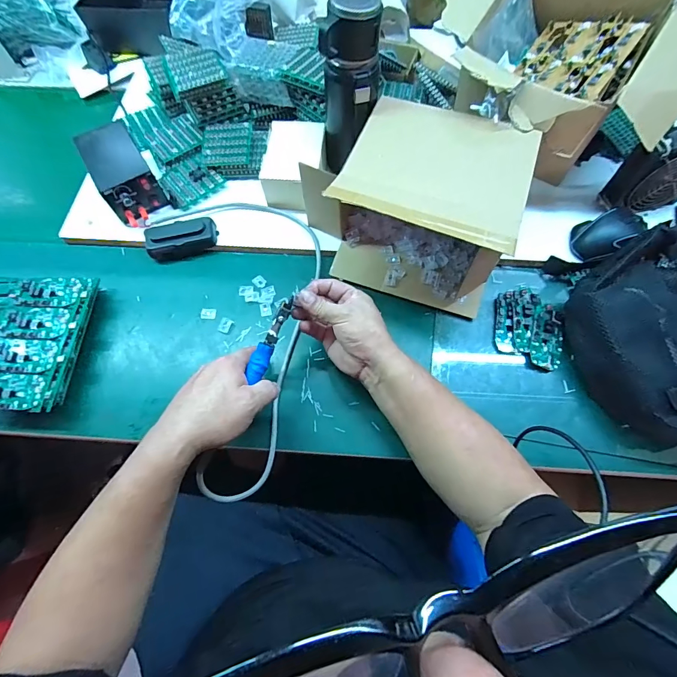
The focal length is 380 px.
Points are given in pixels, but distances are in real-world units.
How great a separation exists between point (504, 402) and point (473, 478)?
14.8 centimetres

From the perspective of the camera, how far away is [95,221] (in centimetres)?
61.5

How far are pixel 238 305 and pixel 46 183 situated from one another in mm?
888

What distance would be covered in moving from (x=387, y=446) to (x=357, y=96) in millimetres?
460

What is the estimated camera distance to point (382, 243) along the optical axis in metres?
0.573

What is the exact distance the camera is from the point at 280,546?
0.559 m

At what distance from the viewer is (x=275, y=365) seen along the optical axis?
20.89 inches

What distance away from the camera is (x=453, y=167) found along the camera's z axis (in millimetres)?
484

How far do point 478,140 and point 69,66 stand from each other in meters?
0.867

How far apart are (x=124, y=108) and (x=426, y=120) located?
58.6 centimetres

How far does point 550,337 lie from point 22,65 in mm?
1144

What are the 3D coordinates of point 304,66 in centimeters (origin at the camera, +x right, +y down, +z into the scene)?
(-5.3, -41.6, 57.6)

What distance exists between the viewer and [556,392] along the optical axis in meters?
0.495

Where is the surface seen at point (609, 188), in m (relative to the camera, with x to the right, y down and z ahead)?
(0.419, -0.232, 0.582)

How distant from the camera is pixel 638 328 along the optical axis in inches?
17.94

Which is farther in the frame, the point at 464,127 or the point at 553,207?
the point at 553,207

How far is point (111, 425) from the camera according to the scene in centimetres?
50.2

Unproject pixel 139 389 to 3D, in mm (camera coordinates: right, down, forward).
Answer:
(-275, 70, 520)

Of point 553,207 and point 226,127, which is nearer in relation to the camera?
point 553,207

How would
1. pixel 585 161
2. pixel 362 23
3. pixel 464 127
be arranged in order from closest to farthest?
pixel 362 23 → pixel 464 127 → pixel 585 161

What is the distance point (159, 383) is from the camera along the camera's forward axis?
523mm

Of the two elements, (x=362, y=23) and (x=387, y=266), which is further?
(x=387, y=266)

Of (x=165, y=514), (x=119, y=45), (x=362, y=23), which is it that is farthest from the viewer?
(x=119, y=45)
